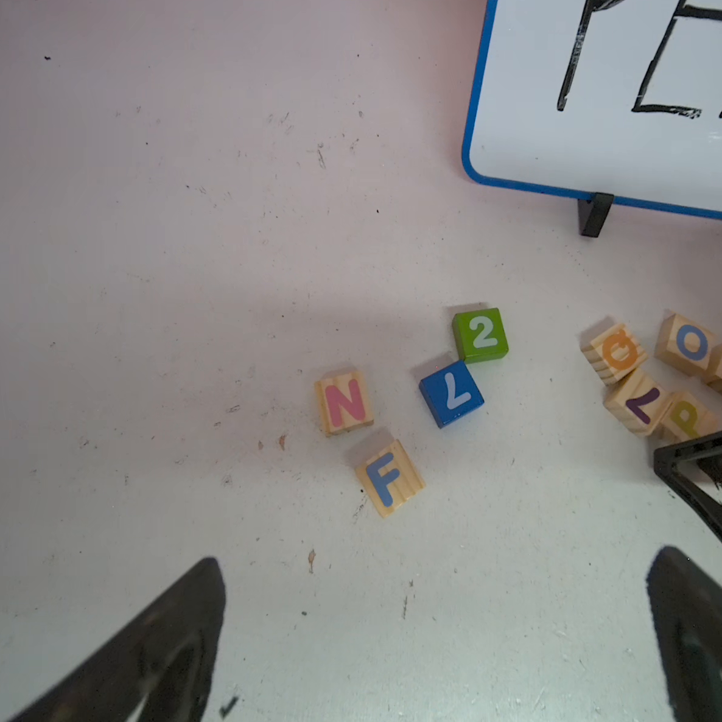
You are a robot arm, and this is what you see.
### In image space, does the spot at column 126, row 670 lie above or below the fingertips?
below

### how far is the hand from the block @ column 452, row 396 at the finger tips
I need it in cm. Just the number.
15

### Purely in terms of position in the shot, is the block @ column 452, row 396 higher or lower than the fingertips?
higher

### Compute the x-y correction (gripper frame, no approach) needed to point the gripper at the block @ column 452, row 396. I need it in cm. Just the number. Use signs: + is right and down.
(2, 5)

